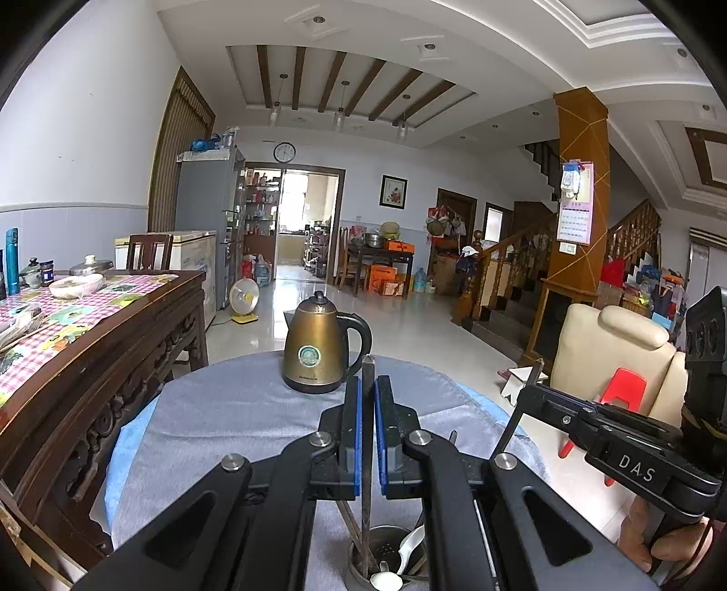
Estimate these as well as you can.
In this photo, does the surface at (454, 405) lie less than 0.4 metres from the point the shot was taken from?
no

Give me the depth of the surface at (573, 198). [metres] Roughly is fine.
1.6

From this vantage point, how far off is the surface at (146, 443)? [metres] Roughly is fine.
0.4

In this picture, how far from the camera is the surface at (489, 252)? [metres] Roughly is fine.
3.1

